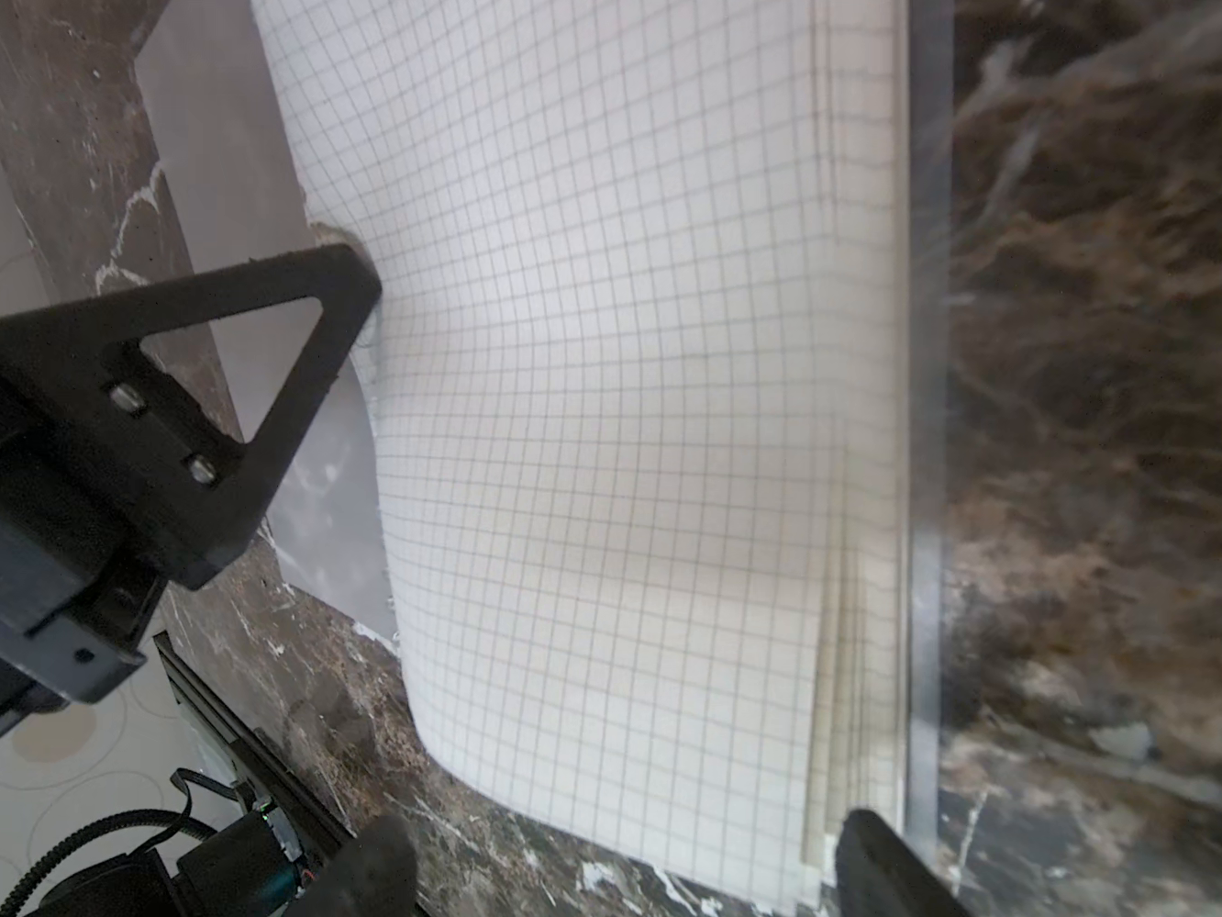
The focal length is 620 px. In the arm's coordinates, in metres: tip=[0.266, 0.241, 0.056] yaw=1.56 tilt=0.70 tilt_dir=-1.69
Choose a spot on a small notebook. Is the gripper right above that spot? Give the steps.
Small notebook: at (601, 141)
Spot straight below the gripper: (709, 757)
Offset right in the picture ~ -0.042 m
Offset up in the picture ~ 0.096 m
Picture right, in the arm's axes = (cos(yaw), sin(yaw)) = (cos(1.56), sin(1.56)) = (0.011, 1.000)
Picture up, in the arm's axes = (-sin(yaw), cos(yaw)) = (-1.000, 0.011)
Move = offset right * picture right + offset up * picture up = -0.042 * (0.011, 1.000) + 0.096 * (-1.000, 0.011) = (-0.096, -0.041) m
Target = tip + move = (0.266, 0.241) + (-0.096, -0.041) = (0.170, 0.200) m
Length of the move = sqrt((-0.096)**2 + (-0.041)**2) = 0.104 m
Lined up (within 0.02 m)? 0.104 >= 0.02, so no
